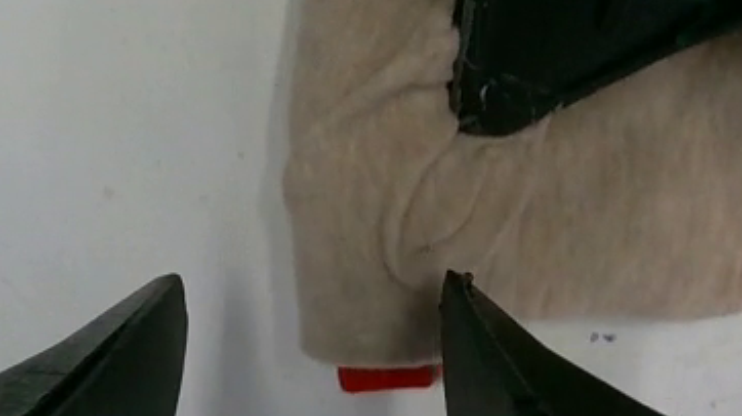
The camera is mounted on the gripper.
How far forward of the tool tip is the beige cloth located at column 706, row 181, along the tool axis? 28 millimetres
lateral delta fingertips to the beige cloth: right by 81 millimetres
